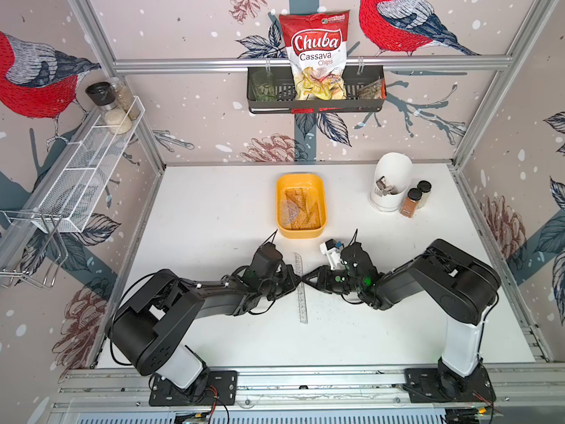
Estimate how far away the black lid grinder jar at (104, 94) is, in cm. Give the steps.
Endpoints: (91, 82), (116, 107)
Real size ≈ 9.1 cm
Apparent size = √((116 − 91)² + (107 − 82)²) = 35 px
Focal length ≈ 310 px
Distance from the camera = focal length × real size ÷ apparent size = 310 × 9.1 ÷ 35 = 80.6 cm
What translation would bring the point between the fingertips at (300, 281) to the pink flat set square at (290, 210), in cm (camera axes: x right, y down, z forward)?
-3.1, -19.3, 17.2
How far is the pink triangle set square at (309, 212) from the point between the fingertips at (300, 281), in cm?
25.5
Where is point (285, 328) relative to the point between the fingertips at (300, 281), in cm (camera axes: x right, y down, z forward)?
-4.0, 10.3, -7.7
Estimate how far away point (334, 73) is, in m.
0.88
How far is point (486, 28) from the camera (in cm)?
89.8
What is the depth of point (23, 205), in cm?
65.2
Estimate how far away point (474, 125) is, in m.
1.12
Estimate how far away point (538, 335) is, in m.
0.86
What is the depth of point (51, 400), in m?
0.73
